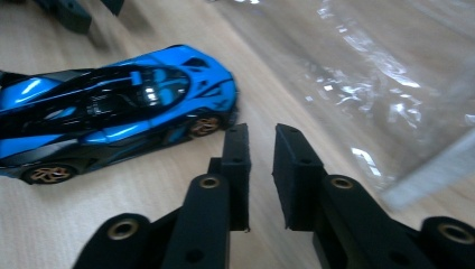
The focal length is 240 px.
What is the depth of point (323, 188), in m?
0.071
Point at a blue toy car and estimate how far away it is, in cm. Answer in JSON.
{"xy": [113, 107], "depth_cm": 14.0}
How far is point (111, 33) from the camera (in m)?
0.217
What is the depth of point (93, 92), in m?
0.141
